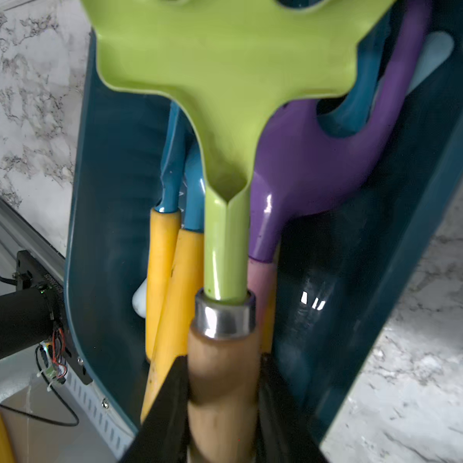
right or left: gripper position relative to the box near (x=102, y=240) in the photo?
Right
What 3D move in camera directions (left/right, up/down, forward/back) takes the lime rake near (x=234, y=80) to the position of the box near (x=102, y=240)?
Left by 8.2 centimetres; down by 4.5 centimetres; forward by 10.3 centimetres
